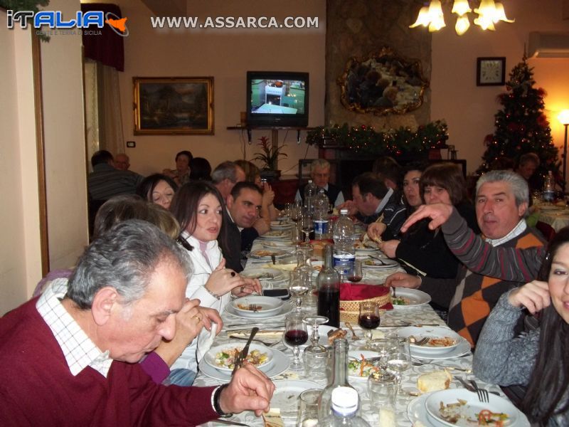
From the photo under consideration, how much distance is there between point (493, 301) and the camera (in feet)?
7.64

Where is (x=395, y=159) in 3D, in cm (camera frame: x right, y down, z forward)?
(184, -90, 868)

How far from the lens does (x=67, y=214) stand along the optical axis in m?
3.82

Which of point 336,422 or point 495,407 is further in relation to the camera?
point 495,407

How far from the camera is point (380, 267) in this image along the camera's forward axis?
10.3 ft

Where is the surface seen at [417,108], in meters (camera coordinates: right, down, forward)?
(2.32, -1.84, 9.22)

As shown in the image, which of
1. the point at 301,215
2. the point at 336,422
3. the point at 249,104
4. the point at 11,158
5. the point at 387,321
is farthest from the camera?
the point at 249,104

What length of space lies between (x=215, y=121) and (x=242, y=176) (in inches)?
198

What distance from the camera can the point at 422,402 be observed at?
139 cm

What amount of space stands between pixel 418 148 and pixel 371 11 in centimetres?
257

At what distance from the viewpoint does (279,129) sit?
9.36 meters

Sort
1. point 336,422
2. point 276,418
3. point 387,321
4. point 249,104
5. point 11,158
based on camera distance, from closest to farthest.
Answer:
point 336,422 < point 276,418 < point 387,321 < point 11,158 < point 249,104

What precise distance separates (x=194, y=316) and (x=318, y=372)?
1.57 feet

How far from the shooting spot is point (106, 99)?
869 cm

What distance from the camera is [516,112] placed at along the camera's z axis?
8828 mm

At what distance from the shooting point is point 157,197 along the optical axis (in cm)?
322

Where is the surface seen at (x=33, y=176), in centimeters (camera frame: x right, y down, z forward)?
(-160, -23, 336)

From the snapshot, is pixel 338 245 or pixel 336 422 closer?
pixel 336 422

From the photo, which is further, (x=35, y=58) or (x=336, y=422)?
(x=35, y=58)

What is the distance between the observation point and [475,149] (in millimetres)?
9539

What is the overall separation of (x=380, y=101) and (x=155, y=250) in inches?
334

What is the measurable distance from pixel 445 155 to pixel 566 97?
236 cm

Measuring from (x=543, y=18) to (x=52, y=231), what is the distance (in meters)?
9.10
